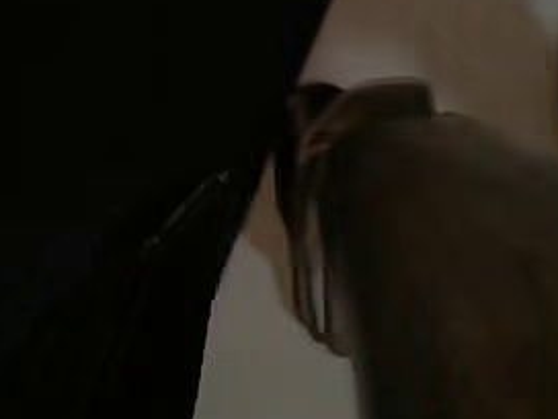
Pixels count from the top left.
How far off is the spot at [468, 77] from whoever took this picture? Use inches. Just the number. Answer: 24.2
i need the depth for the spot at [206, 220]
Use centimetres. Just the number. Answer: 10.3
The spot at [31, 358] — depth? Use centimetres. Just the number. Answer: 8.2
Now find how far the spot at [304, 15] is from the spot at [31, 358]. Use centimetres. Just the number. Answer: 53.5
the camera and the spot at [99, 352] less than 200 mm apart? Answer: yes
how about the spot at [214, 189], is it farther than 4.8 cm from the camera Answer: yes
